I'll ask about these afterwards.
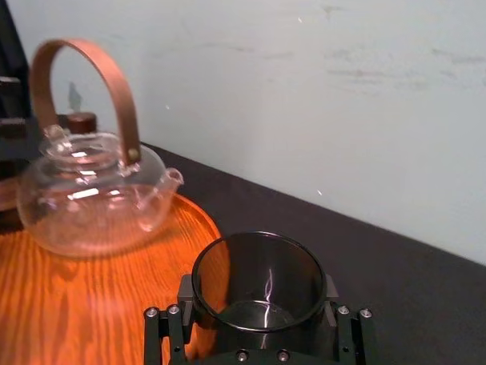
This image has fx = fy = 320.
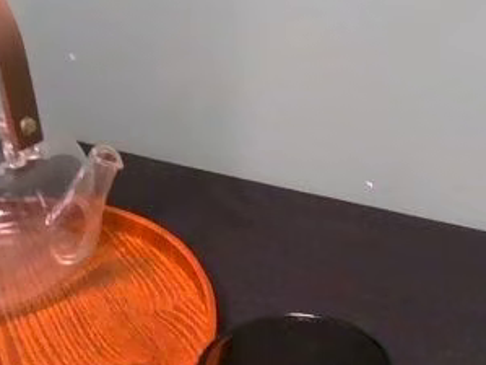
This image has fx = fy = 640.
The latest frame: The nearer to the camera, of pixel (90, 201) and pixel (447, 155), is pixel (90, 201).
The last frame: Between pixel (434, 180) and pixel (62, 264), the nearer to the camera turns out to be pixel (62, 264).
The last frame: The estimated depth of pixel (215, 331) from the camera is 31.1 cm.
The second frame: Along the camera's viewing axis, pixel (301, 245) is 41.1 cm out.
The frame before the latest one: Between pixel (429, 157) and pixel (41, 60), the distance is 38.5 cm.
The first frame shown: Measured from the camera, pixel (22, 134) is 31.8 cm away.
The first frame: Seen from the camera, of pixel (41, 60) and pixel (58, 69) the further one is pixel (58, 69).
